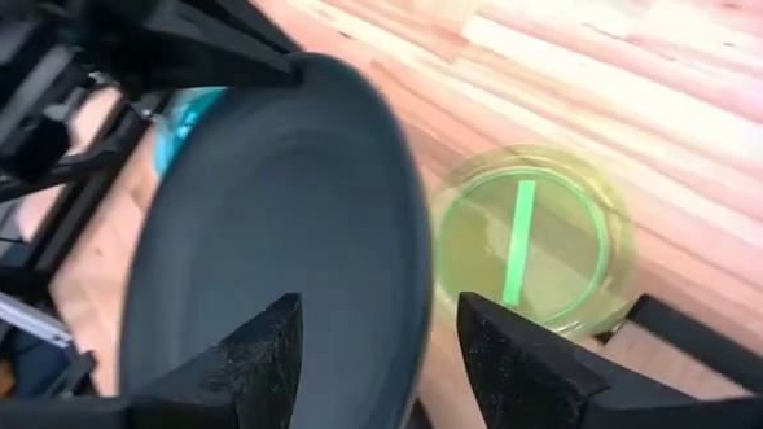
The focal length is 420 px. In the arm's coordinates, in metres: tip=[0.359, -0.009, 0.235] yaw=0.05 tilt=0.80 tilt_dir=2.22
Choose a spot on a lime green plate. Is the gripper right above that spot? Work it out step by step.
Lime green plate: at (530, 240)
Where the gripper would land: (403, 311)
Offset right in the image ≈ 0.013 m
Offset up in the image ≈ 0.071 m
Image right, in the arm's axes = (cos(yaw), sin(yaw)) = (cos(0.05), sin(0.05)) = (0.999, 0.050)
Image up, in the arm's axes = (-sin(yaw), cos(yaw)) = (-0.050, 0.999)
Move = offset right · image right + offset up · image up = 0.013 · (0.999, 0.050) + 0.071 · (-0.050, 0.999) = (0.009, 0.072) m
Target = tip + move = (0.359, -0.009) + (0.009, 0.072) = (0.368, 0.063) m
Distance to move = √(0.009² + 0.072²) = 0.073 m
Lined up (within 0.02 m)? 0.073 ≥ 0.02, so no
